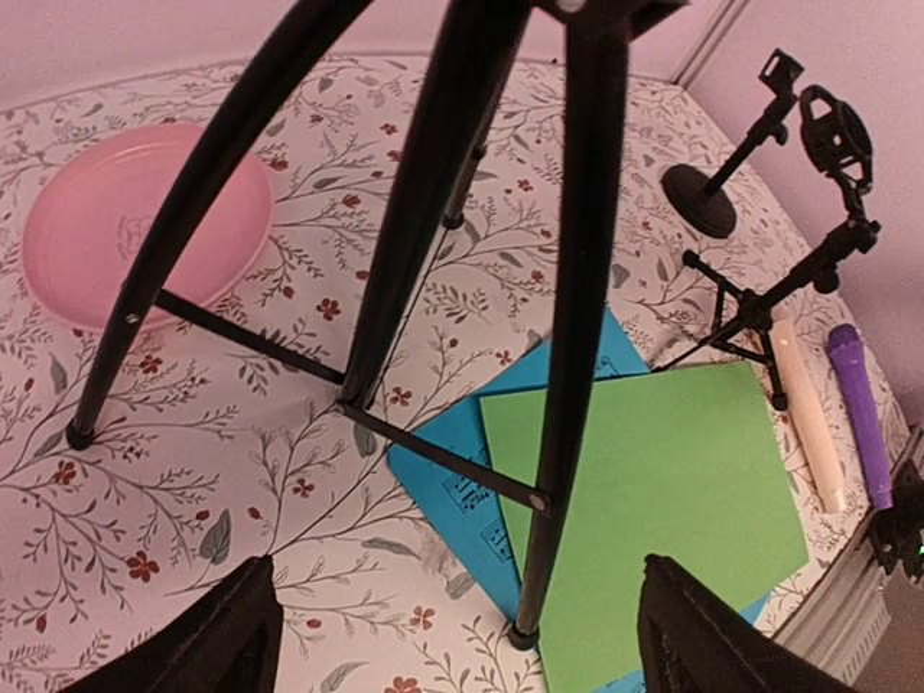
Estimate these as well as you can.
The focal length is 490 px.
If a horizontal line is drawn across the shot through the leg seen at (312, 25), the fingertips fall below it.
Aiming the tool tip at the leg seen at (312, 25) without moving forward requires 3.1 centimeters left and 11.0 centimeters up.
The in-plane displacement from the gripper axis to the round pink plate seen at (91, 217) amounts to 28.2 centimeters left and 4.4 centimeters up.
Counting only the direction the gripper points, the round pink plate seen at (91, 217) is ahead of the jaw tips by 24.6 centimeters.
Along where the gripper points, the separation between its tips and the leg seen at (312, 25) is 4.5 centimeters.
